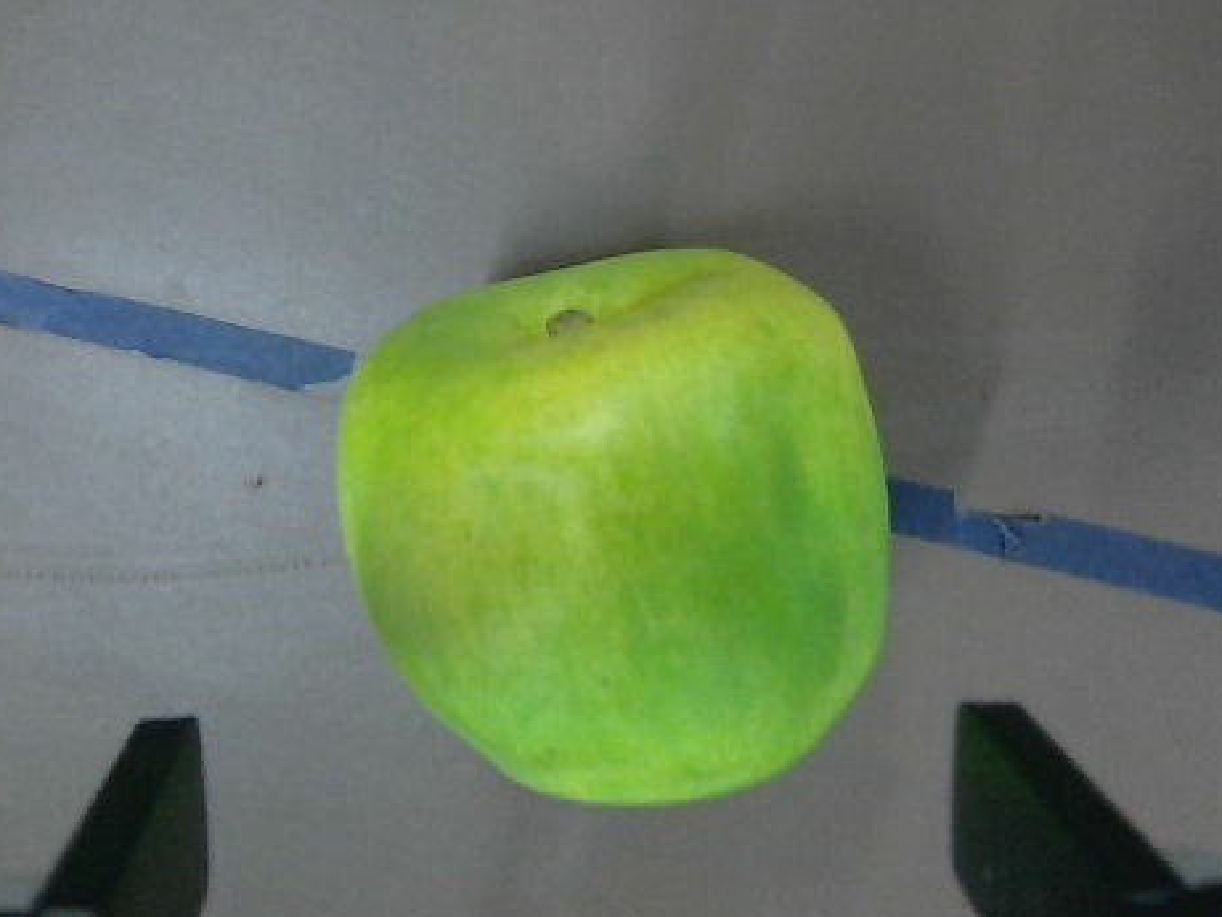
Query: What's the distance to the yellow-green apple at (608, 518) from the camera position? [centimetres] Return JSON.
Result: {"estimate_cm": 15.5}
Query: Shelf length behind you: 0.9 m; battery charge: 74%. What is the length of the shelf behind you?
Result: It is 0.9 m.
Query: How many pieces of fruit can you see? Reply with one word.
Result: One
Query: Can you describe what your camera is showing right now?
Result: A green apple sits between two dark gripper fingers on a greyish surface with a strip of blue tape running across it.
Query: width of the yellow-green apple at (608, 518)? [centimetres] Return JSON.
Result: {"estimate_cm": 7.6}
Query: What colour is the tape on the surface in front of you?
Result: The tape is blue.
